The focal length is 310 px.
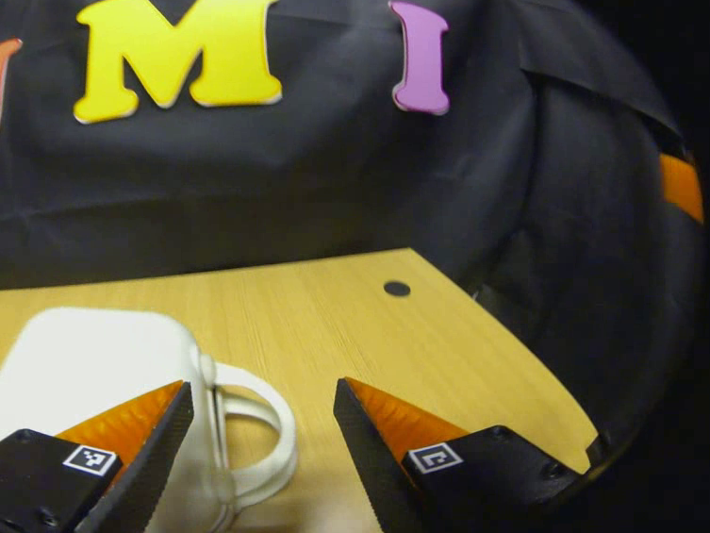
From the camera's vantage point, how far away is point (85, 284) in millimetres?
398

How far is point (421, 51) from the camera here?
45.6 centimetres

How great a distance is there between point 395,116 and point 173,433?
616 mm

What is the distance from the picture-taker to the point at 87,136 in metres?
0.281

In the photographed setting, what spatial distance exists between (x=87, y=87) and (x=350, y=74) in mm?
452

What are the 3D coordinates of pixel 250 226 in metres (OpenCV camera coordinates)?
(-0.188, -0.082, 0.513)

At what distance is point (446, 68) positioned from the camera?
0.499 meters

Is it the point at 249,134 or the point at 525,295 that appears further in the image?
the point at 525,295

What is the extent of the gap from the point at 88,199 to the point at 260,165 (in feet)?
1.015

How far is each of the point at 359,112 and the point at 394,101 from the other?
8.5 cm

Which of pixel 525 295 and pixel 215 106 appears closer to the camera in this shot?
pixel 215 106

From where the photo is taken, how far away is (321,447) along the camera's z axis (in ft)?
0.888

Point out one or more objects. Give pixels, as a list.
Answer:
- small white hard-shell suitcase [92,369]

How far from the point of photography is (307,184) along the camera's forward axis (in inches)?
20.43

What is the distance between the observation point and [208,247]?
496 mm

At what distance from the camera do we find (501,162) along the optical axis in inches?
27.27

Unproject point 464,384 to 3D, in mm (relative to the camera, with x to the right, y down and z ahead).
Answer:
(168, 186, 381)

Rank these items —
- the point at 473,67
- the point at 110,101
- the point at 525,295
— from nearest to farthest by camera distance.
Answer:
the point at 110,101 → the point at 473,67 → the point at 525,295
